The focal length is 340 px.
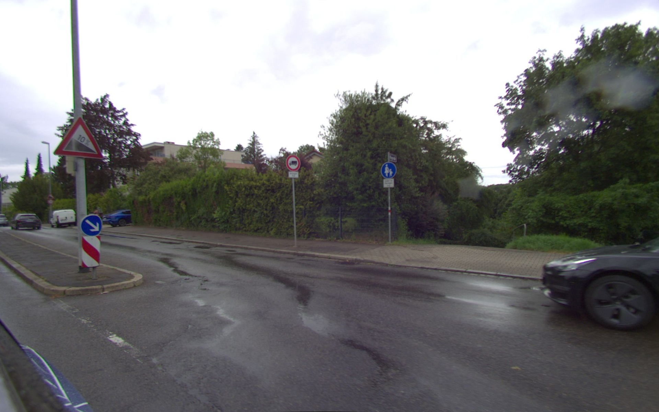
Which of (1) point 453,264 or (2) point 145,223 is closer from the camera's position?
(1) point 453,264

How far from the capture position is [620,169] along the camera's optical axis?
17.8m

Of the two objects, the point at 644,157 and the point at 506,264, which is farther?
the point at 644,157

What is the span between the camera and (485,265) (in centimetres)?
838

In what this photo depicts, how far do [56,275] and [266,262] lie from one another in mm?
9266

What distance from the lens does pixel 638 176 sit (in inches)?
672

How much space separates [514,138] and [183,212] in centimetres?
2227

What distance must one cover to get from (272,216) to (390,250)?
6.82 meters

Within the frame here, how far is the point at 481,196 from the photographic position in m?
28.1

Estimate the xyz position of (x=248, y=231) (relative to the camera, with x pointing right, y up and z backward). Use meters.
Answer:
(-3.86, -1.30, -17.38)

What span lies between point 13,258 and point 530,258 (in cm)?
1492

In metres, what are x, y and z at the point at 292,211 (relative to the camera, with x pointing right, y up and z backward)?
(-1.39, -0.28, -15.15)

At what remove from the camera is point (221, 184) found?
18.4 meters

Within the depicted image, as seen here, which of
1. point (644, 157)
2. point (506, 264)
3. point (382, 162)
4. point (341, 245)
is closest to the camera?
point (506, 264)

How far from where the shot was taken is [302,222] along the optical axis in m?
14.7

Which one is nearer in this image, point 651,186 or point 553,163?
point 651,186

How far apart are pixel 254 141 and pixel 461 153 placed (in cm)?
4945

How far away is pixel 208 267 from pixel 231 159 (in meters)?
43.6

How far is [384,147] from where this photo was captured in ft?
44.3

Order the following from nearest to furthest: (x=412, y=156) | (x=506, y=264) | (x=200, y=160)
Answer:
1. (x=506, y=264)
2. (x=412, y=156)
3. (x=200, y=160)

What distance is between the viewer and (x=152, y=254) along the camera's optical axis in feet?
38.5

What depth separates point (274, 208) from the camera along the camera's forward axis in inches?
632

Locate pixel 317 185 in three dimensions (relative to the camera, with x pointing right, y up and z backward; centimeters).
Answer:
(-31, 82, -1527)
